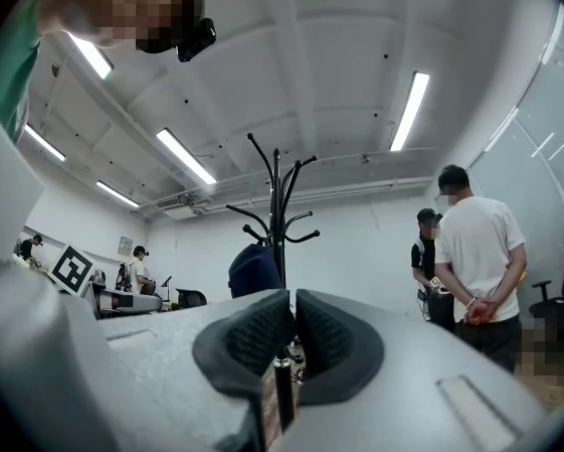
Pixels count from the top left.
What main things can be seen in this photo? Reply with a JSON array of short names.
["coat rack", "dark blue item hanging on the rack", "people", "ceiling lights", "black and white square marker", "office chair", "gripper jaws"]

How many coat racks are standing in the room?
one coat rack

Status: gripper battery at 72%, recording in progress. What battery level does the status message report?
72%

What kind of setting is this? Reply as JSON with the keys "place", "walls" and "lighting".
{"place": "large indoor room", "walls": "white", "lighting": "long ceiling lights"}

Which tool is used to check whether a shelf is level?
a spirit level

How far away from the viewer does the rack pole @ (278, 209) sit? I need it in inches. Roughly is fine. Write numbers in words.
Twenty inches

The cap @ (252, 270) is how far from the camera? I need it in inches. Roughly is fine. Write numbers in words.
Fourteen inches

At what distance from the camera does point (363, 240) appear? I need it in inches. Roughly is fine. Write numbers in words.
One hundred eight inches

